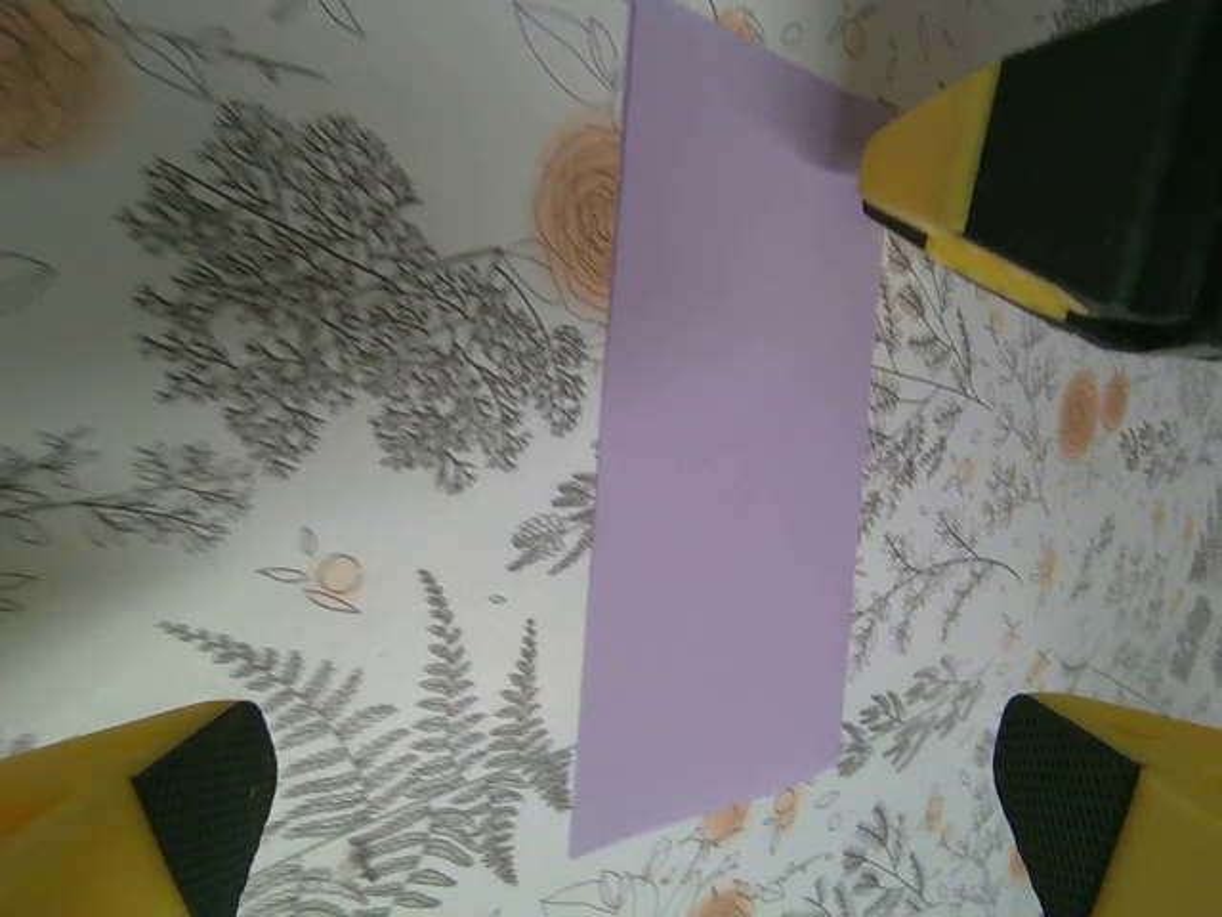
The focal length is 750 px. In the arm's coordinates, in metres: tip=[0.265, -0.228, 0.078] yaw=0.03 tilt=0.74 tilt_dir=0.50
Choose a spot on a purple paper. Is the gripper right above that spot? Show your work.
Purple paper: at (732, 440)
Going straight down, the gripper lands at: (418, 605)
Error right in the picture: about 0.086 m
Error up in the picture: about 0.025 m
Picture right, in the arm's axes = (cos(yaw), sin(yaw)) = (cos(0.03), sin(0.03)) = (1.000, 0.030)
Picture up, in the arm's axes = (-sin(yaw), cos(yaw)) = (-0.030, 1.000)
Move = error right * picture right + error up * picture up = 0.086 * (1.000, 0.030) + 0.025 * (-0.030, 1.000) = (0.085, 0.028) m
Goal = tip + move = (0.265, -0.228) + (0.085, 0.028) = (0.350, -0.200) m
Distance to move = sqrt(0.085^2 + 0.028^2) = 0.089 m
Lined up (within 0.02 m)? 0.089 >= 0.02, so no
